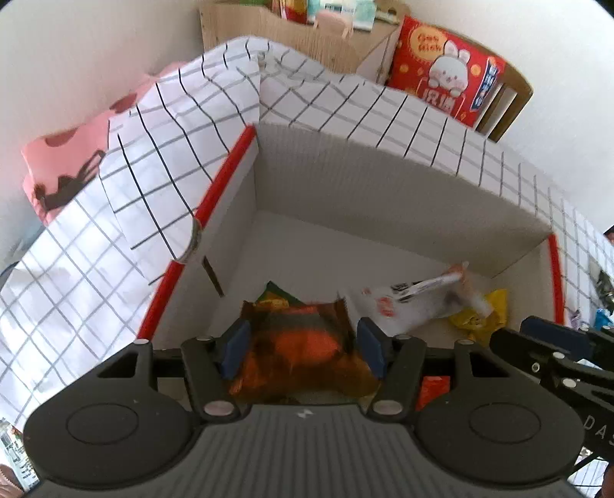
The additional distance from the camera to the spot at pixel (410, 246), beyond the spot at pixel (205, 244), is 0.10 m.
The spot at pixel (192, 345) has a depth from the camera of 0.09 m.
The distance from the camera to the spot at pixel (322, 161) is 0.21 m.
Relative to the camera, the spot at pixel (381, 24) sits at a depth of 0.53 m.
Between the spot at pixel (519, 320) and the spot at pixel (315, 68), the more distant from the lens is the spot at pixel (315, 68).
